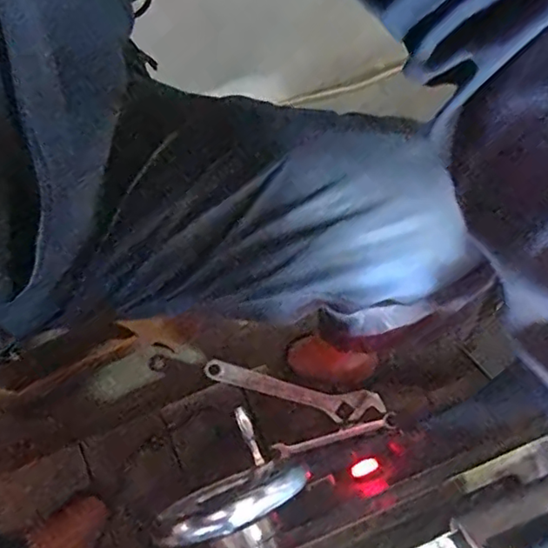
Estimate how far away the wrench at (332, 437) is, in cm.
89.8
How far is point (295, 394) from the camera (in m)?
0.900
